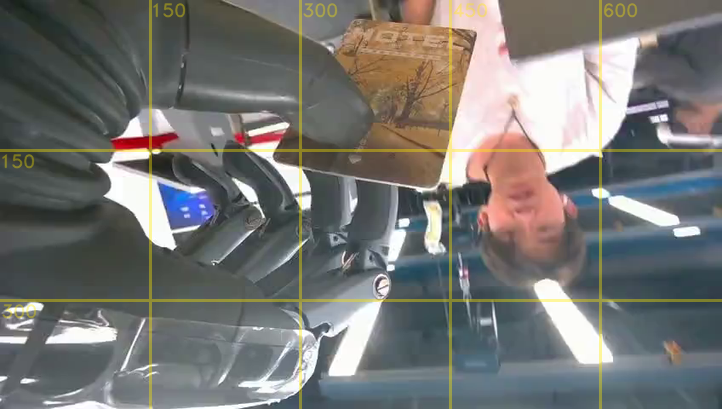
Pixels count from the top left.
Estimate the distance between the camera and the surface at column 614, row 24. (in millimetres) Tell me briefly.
Depth: 221mm.
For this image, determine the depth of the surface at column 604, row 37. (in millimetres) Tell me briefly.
221mm or so.
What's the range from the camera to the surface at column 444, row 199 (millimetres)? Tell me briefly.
Looks like 2149mm.
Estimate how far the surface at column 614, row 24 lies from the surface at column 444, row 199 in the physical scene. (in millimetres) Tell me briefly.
It comes to 1957mm.
